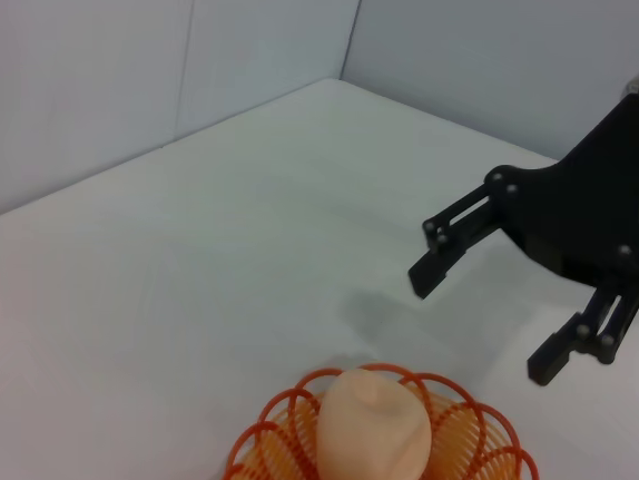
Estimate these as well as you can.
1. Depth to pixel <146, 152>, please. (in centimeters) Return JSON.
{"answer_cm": 62.2}
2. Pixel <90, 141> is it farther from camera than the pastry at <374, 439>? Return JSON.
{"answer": true}
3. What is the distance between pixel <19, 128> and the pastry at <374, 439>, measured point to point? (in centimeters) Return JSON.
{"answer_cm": 32.5}
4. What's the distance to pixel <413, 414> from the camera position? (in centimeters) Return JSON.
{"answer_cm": 33.3}
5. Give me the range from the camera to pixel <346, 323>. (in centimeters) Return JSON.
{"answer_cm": 47.8}
